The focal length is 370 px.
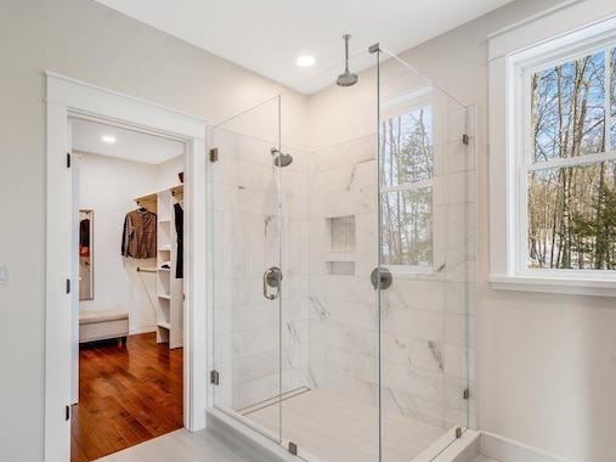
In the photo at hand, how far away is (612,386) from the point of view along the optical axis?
6.29 ft

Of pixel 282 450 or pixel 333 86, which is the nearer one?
pixel 282 450

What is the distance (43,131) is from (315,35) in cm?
179

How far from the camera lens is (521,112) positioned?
234 centimetres

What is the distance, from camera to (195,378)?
251cm

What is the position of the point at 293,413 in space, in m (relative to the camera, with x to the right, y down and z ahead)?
(-0.11, 1.26, 2.50)

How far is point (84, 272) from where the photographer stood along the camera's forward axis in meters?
4.85

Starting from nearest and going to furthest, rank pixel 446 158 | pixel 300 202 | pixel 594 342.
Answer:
pixel 594 342 < pixel 446 158 < pixel 300 202

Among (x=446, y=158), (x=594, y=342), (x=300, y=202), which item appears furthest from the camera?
(x=300, y=202)

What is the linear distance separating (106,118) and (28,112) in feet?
1.32

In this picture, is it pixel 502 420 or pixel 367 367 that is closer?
pixel 502 420

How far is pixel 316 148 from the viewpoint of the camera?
10.7 feet

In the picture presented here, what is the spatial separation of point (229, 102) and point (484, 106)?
176 centimetres

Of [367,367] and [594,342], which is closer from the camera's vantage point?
[594,342]

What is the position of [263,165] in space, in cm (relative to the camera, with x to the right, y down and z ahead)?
(-34, -48, 273)

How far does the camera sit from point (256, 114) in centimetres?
280

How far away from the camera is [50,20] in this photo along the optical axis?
1.94 metres

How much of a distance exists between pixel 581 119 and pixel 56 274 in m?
3.02

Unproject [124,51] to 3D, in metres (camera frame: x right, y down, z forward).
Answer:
(-1.15, -1.12, 2.24)

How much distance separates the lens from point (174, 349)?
4.51m

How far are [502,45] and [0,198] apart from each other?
2.91m

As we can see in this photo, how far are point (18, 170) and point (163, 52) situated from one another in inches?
47.3

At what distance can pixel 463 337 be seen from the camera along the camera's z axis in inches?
93.6
